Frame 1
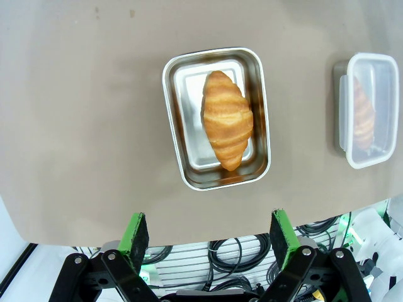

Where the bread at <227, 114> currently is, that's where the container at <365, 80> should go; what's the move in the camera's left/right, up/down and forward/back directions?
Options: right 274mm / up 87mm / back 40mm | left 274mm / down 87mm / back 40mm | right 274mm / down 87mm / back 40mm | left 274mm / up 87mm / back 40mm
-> left 274mm / down 87mm / back 40mm
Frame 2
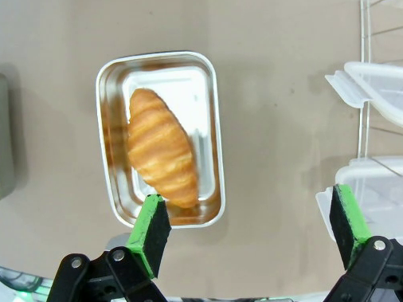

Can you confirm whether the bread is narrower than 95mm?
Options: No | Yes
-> Yes
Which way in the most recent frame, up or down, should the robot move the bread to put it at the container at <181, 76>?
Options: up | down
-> up
